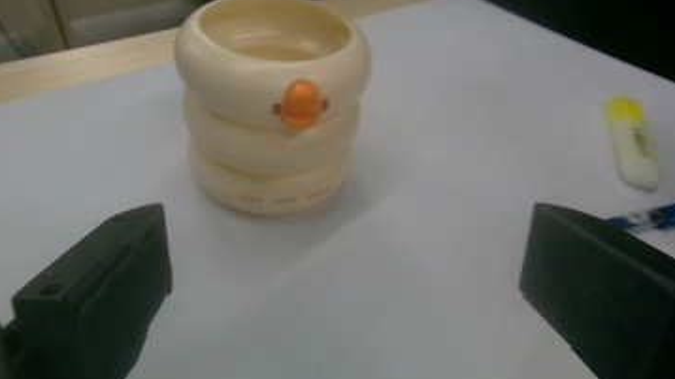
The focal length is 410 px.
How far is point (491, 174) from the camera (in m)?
0.299
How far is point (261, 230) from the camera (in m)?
0.242
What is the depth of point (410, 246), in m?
0.245
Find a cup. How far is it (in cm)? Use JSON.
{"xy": [274, 102], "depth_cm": 18.3}
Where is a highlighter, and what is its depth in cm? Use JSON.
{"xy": [630, 142], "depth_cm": 32.4}
